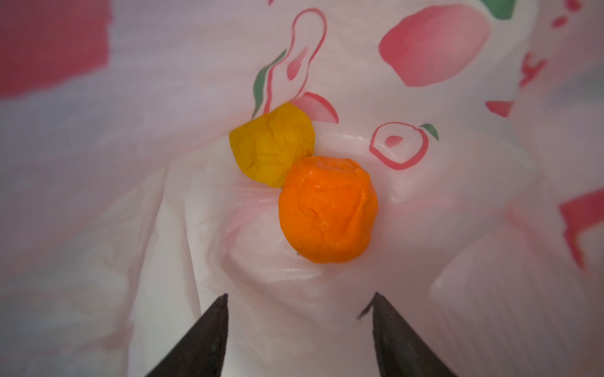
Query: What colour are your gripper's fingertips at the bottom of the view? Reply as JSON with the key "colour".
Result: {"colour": "black"}
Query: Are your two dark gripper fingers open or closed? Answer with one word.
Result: Open
Query: Depth reading at the orange fruit at (327, 209)? Reply in plain English.
Result: I'd estimate 162 mm.
Query: From this vantage point, how far off is pixel (387, 320)? Reply in plain English.
Result: Looks like 77 mm.
Query: Measure pixel (246, 233) to pixel (187, 246), straight line. Reply in plain English.
Result: approx 67 mm
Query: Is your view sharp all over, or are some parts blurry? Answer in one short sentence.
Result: The whole view is rather soft, and the nearest folds of the plastic are especially blurry.
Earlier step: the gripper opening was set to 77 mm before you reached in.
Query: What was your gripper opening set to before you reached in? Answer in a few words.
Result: It was 77 mm.
Query: Is pixel (360, 259) further away from the camera than pixel (187, 246)? True or false?
Result: False.
